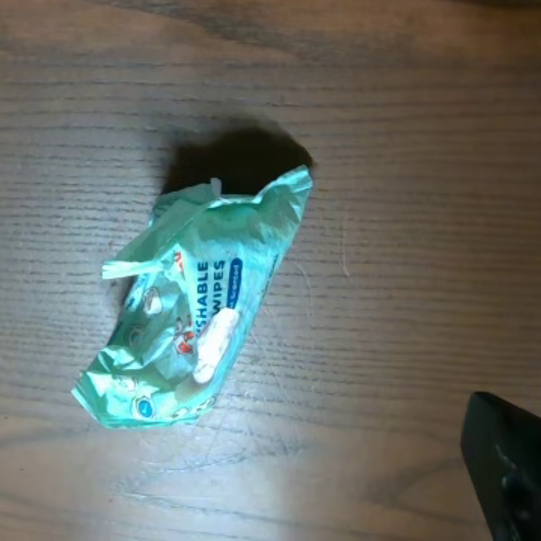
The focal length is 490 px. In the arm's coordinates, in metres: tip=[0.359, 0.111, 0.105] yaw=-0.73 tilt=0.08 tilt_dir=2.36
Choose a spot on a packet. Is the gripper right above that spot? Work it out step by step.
Packet: pixel (193, 302)
Spot straight below the gripper: (218, 286)
Offset right in the picture ≈ -0.008 m
Offset up in the picture ≈ -0.005 m
Picture right, in the arm's axes = (cos(yaw), sin(yaw)) = (cos(-0.73), sin(-0.73)) = (0.745, -0.667)
Picture up, in the arm's axes = (-sin(yaw), cos(yaw)) = (0.667, 0.745)
Move = offset right × picture right + offset up × picture up = -0.008 × (0.745, -0.667) + (-0.005) × (0.667, 0.745) = (-0.009, 0.002) m
New position = tip + move = (0.359, 0.111) + (-0.009, 0.002) = (0.350, 0.113) m
Length of the move = √((-0.009)² + 0.002²) = 0.009 m
Lined up (within 0.02 m)? 0.009 < 0.02, so yes
